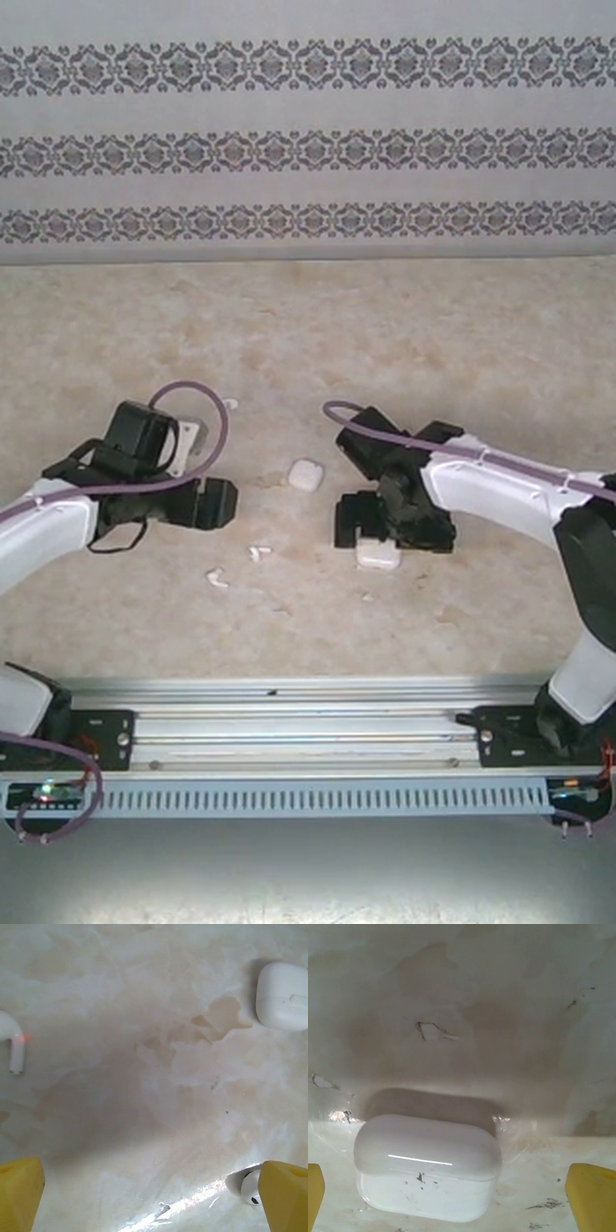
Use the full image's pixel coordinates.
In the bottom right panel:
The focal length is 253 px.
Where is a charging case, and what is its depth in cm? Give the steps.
Location: (427, 1165)
Edge pixels: (354, 1156), (497, 1179)
Size in pixels = sqrt((497 - 354)^2 + (1179 - 1156)^2) = 145 px
Real size: about 5.9 cm
Distance from the camera = focal length * real size / size in pixels = 253 * 5.9 / 145 = 10.3 cm
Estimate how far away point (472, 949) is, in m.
0.085
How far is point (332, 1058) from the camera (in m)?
0.103
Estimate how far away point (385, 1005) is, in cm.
9.4
